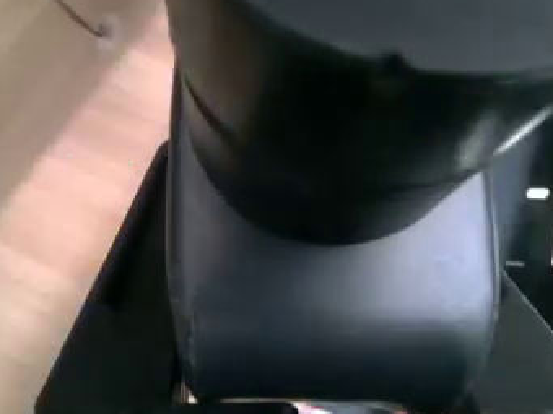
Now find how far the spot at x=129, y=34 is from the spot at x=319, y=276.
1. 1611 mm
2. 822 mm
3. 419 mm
2
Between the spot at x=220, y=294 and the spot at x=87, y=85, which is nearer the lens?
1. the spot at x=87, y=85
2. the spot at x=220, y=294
2
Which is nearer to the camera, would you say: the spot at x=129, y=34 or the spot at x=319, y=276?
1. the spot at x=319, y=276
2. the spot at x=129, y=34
1
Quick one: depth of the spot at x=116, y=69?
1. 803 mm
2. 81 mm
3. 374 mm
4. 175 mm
1
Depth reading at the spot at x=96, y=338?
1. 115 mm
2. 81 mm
2
